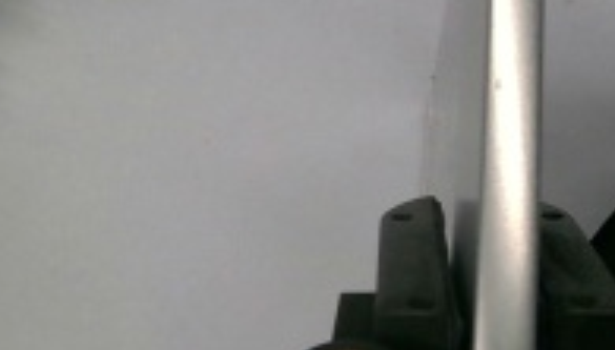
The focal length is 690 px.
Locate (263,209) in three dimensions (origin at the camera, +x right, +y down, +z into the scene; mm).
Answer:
(-15, 13, 249)

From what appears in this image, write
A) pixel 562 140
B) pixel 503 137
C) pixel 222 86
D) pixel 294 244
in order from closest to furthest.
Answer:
1. pixel 503 137
2. pixel 562 140
3. pixel 294 244
4. pixel 222 86

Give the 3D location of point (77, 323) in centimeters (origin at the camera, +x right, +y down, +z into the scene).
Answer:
(-8.2, 5.4, 26.1)

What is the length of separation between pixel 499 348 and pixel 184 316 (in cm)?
19.4

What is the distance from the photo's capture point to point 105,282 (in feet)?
0.859

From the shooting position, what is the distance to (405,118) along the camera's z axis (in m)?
0.240

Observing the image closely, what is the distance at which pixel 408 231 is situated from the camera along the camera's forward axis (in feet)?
0.329

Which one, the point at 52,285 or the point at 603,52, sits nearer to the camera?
the point at 603,52

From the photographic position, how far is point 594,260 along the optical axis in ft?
0.273

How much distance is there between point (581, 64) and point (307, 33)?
0.101 metres

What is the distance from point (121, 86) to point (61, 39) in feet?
0.122

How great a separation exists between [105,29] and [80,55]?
0.047 feet

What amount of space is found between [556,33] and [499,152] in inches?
7.16

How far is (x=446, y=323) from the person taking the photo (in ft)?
0.243

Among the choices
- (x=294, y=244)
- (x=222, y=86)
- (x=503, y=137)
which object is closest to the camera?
(x=503, y=137)

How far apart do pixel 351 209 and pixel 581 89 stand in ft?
0.291

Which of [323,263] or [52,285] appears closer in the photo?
[323,263]

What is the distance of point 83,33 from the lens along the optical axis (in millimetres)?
295

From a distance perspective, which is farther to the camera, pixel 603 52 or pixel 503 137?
pixel 603 52

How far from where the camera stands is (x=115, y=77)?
28.4 cm

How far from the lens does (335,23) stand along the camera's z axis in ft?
0.850

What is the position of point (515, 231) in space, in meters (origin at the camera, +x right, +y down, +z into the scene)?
(0.021, 0.006, 0.067)

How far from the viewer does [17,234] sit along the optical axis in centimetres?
28.0
